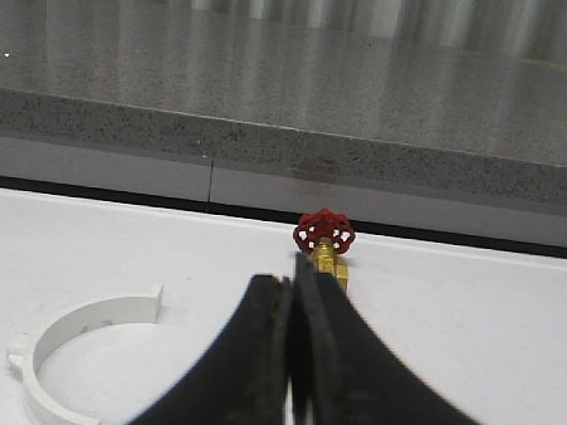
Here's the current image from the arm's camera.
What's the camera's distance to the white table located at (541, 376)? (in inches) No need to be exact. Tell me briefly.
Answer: From the lens, the white table located at (541, 376) is about 17 in away.
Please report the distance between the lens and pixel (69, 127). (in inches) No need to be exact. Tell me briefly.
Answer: From where the picture was taken, pixel (69, 127) is about 22 in away.
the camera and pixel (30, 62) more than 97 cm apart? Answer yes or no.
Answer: No.
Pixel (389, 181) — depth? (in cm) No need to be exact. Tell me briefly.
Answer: The camera is separated from pixel (389, 181) by 57 cm.
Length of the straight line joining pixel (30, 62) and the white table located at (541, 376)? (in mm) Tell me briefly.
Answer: As the crow flies, pixel (30, 62) to the white table located at (541, 376) is 540 mm.
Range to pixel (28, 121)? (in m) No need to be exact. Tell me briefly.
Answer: The distance from the camera to pixel (28, 121) is 0.56 m.
